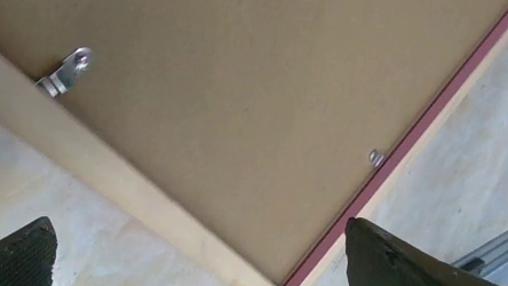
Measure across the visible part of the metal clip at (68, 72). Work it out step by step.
Real size ≈ 1.9 cm
Edge pixels: (46, 91), (91, 54)
Size in pixels = sqrt((91 - 46)^2 + (91 - 54)^2) = 58 px
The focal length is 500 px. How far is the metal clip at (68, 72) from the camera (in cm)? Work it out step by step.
Distance = focal length * real size / size in pixels = 500 * 1.9 / 58 = 16.4 cm
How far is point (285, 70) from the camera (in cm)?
22.7
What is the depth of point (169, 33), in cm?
18.1
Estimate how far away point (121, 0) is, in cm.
16.4
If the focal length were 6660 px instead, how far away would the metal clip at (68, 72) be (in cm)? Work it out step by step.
Distance = focal length * real size / size in pixels = 6660 * 1.9 / 58 = 218.2 cm
